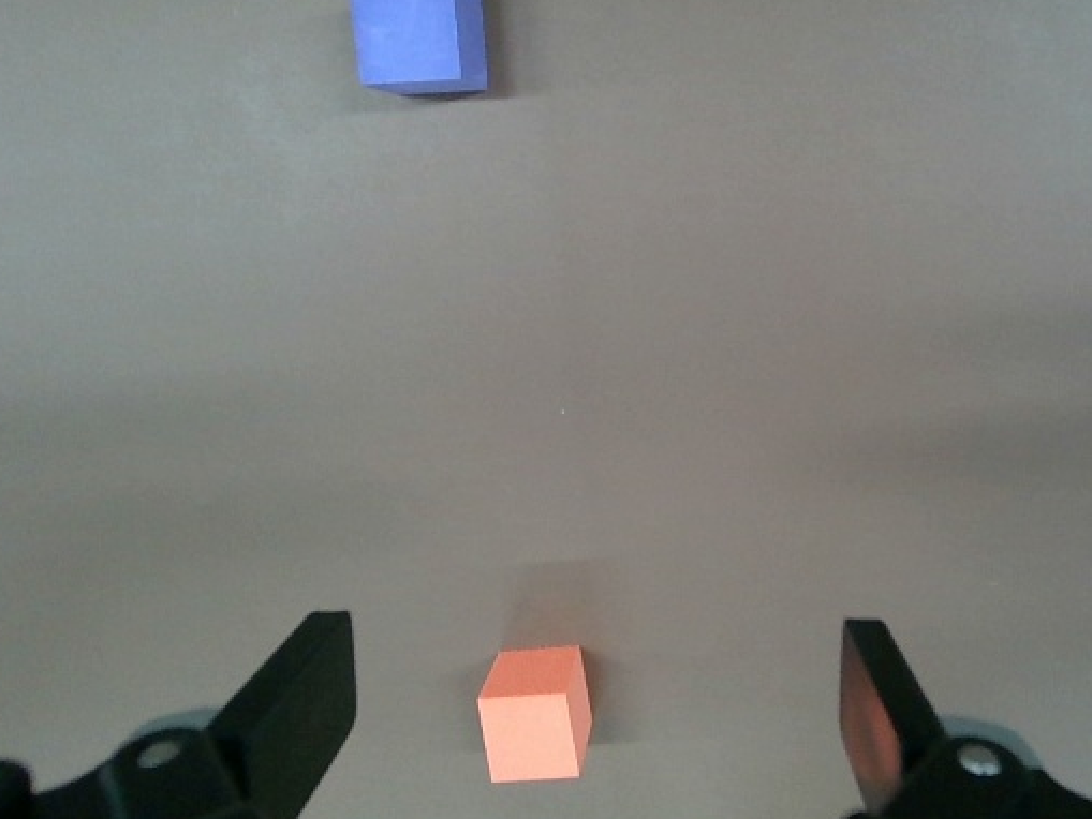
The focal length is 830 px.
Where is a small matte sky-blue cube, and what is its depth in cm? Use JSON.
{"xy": [419, 18], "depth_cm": 46.6}
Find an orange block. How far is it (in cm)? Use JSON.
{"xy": [533, 702], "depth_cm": 54.4}
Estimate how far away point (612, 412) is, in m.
0.563
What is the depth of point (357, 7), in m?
0.467
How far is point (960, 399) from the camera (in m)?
0.550
